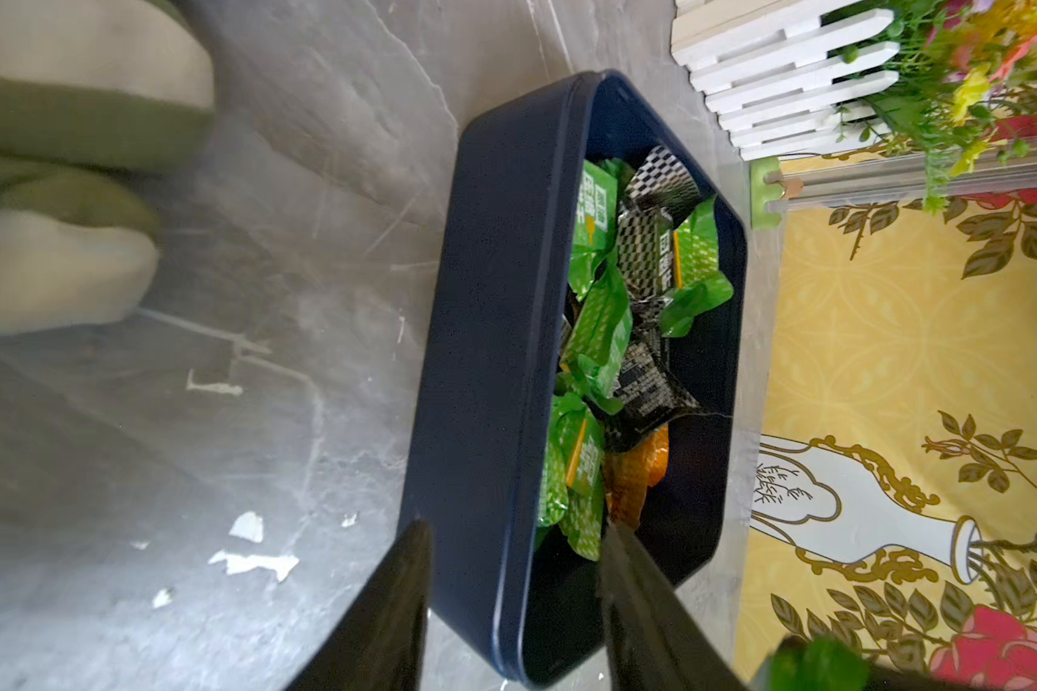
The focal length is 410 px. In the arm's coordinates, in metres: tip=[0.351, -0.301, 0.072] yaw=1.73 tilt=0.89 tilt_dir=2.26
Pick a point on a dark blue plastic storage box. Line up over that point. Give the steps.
Dark blue plastic storage box: pixel (516, 600)
Spot straight below the gripper: (367, 462)
Gap right in the image ≈ 0.015 m
Gap up in the image ≈ -0.027 m
Image right, in the arm's axes = (cos(yaw), sin(yaw)) = (cos(1.73), sin(1.73)) = (-0.159, 0.987)
Image up, in the arm's axes = (-sin(yaw), cos(yaw)) = (-0.987, -0.159)
Move = gap right · image right + gap up · image up = 0.015 · (-0.159, 0.987) + (-0.027) · (-0.987, -0.159) = (0.024, 0.019) m
New position = tip + move = (0.351, -0.301) + (0.024, 0.019) = (0.375, -0.282) m
Length of the move = √(0.024² + 0.019²) = 0.031 m
Already lined up (within 0.02 m)? 0.031 ≥ 0.02, so no
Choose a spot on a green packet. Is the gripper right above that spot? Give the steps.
Green packet: pixel (704, 287)
Spot straight below the gripper: (367, 462)
Gap right in the image ≈ 0.155 m
Gap up in the image ≈ 0.055 m
Image right, in the arm's axes = (cos(yaw), sin(yaw)) = (cos(1.73), sin(1.73)) = (-0.159, 0.987)
Image up, in the arm's axes = (-sin(yaw), cos(yaw)) = (-0.987, -0.159)
Move = gap right · image right + gap up · image up = 0.155 · (-0.159, 0.987) + 0.055 · (-0.987, -0.159) = (-0.079, 0.144) m
New position = tip + move = (0.351, -0.301) + (-0.079, 0.144) = (0.272, -0.157) m
Length of the move = √((-0.079)² + 0.144²) = 0.164 m
Lined up (within 0.02 m)? 0.164 ≥ 0.02, so no
